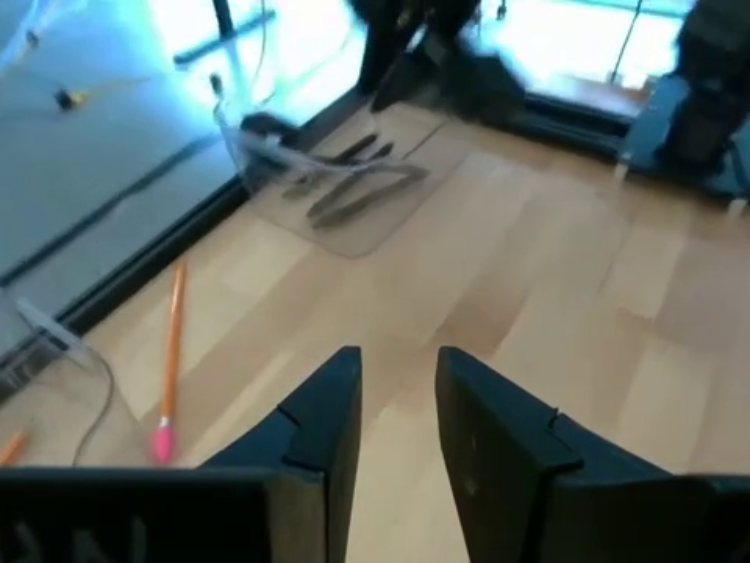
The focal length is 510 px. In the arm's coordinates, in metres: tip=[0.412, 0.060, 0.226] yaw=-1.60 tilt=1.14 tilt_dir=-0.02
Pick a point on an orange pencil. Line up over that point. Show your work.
Orange pencil: pixel (169, 363)
Where the gripper would land: below the picture
Offset right in the picture ≈ -0.157 m
Offset up in the picture ≈ 0.170 m
Picture right, in the arm's axes = (cos(yaw), sin(yaw)) = (cos(-1.60), sin(-1.60)) = (-0.029, -1.000)
Picture up, in the arm's axes = (-sin(yaw), cos(yaw)) = (1.000, -0.029)
Move = offset right * picture right + offset up * picture up = -0.157 * (-0.029, -1.000) + 0.170 * (1.000, -0.029) = (0.175, 0.152) m
Target = tip + move = (0.412, 0.060) + (0.175, 0.152) = (0.587, 0.212) m
Length of the move = sqrt(0.175^2 + 0.152^2) = 0.232 m
Lined up to begin with (within 0.02 m)? 0.232 >= 0.02, so no
